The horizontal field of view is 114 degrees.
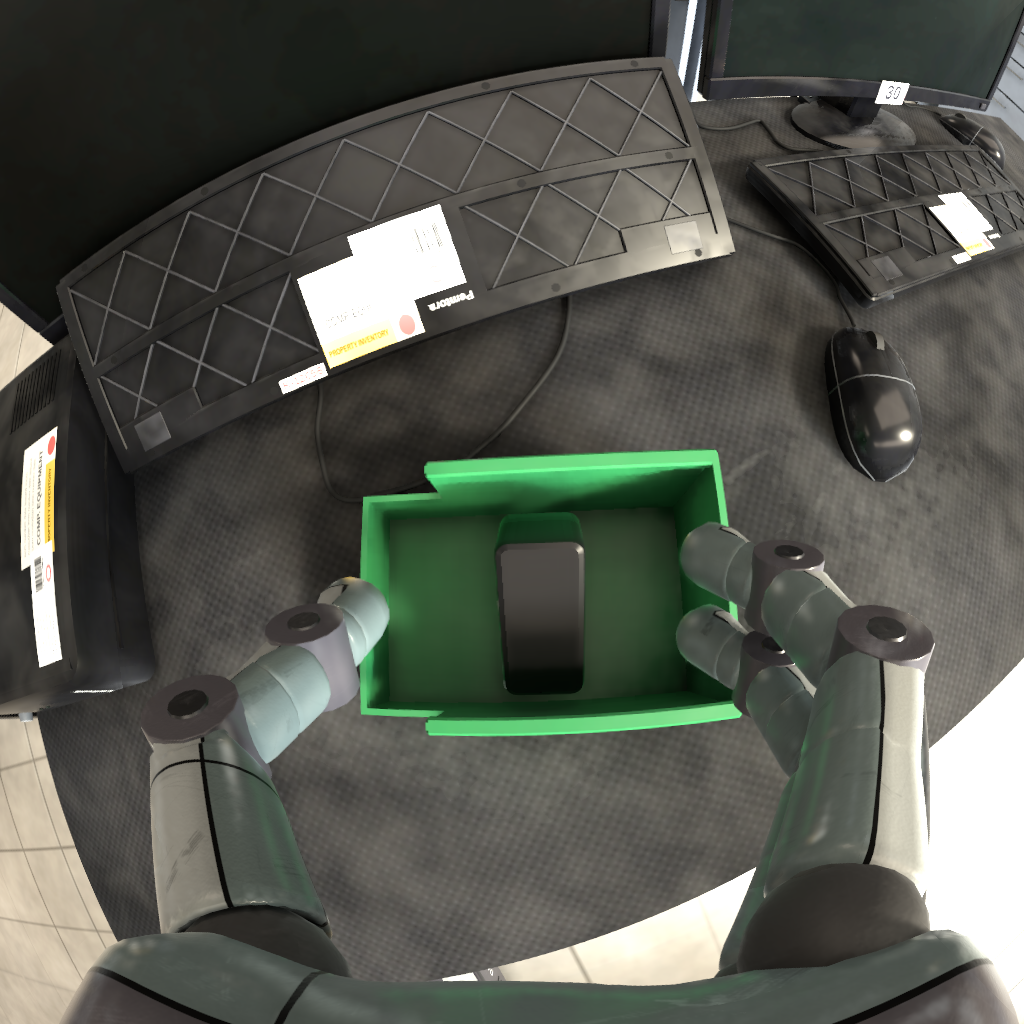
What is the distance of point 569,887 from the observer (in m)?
0.22

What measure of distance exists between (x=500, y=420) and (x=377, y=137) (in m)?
0.19

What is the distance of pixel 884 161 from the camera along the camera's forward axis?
1.027ft

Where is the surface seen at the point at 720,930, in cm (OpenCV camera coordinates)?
(47.1, 94.6, 81.9)

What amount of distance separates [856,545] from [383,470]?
0.28m

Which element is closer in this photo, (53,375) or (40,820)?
(53,375)

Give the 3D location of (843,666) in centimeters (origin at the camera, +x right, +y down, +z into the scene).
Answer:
(4.8, 2.2, 6.1)

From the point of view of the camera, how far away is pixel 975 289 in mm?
297

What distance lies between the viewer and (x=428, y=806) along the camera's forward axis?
0.780 feet

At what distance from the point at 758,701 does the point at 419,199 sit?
11.58 inches

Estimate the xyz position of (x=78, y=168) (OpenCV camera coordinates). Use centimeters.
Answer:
(-26.2, -20.7, 17.9)

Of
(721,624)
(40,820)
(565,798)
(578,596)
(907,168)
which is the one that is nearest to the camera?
(721,624)

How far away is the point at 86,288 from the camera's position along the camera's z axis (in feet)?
0.77

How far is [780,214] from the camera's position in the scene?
322 mm

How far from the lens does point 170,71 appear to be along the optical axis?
0.16 m

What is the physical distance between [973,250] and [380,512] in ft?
1.74

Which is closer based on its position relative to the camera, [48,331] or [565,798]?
[565,798]

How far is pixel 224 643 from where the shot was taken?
26.8 cm

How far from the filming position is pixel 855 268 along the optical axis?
0.903 feet

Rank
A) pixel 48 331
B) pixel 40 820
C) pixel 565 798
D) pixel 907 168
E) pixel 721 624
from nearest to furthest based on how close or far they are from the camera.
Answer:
pixel 721 624 < pixel 565 798 < pixel 48 331 < pixel 907 168 < pixel 40 820

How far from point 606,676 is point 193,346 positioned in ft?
1.01

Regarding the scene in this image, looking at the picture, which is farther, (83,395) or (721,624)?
(83,395)

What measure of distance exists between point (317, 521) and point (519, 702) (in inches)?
5.97
